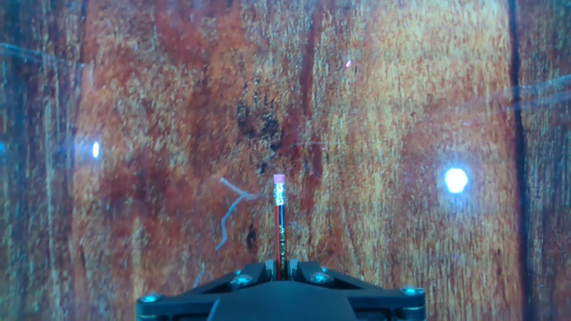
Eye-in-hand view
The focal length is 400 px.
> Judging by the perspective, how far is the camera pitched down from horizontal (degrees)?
88
